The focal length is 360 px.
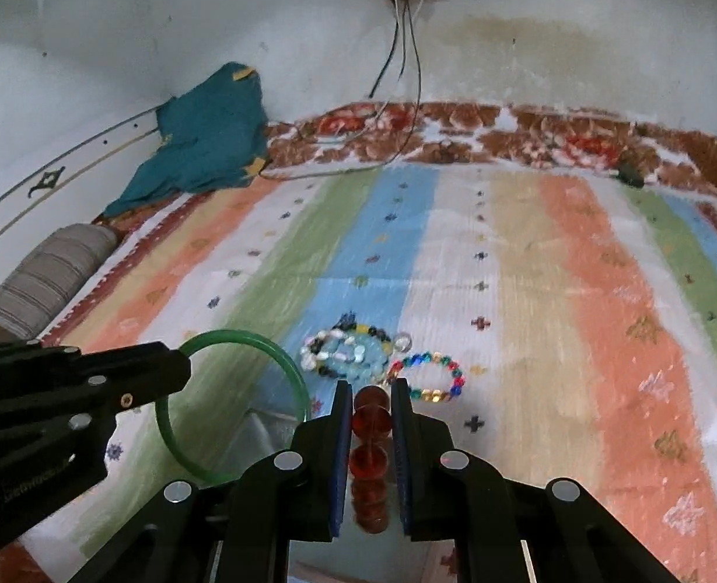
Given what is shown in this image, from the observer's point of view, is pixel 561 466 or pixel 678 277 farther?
pixel 678 277

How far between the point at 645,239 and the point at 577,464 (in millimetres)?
411

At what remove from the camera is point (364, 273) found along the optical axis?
0.444 m

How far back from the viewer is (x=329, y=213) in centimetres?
59.7

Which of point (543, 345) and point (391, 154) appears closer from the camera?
point (543, 345)

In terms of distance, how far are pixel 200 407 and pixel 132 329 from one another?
8.27 inches

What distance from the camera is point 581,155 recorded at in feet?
2.195

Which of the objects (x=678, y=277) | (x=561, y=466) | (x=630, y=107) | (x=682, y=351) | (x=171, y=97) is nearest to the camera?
(x=561, y=466)

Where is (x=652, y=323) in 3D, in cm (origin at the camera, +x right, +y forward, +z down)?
(32.4, 29.8, 3.2)

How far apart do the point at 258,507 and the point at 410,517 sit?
32 mm

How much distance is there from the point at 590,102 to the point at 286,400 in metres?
1.043

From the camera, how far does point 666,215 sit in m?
0.471

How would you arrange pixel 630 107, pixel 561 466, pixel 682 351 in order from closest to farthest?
1. pixel 561 466
2. pixel 682 351
3. pixel 630 107

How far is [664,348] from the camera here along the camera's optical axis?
0.886 feet

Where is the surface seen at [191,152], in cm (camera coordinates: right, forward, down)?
(-45.0, 83.9, -37.6)

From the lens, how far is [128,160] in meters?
0.962

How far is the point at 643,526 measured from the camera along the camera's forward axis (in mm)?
152

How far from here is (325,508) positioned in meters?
0.065

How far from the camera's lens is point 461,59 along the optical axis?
80.9 centimetres

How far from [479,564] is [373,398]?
7.8 cm

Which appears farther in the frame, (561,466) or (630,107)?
(630,107)

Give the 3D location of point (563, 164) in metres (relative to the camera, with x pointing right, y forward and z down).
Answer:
(0.443, 0.656, -0.283)

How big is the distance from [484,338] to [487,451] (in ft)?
0.397
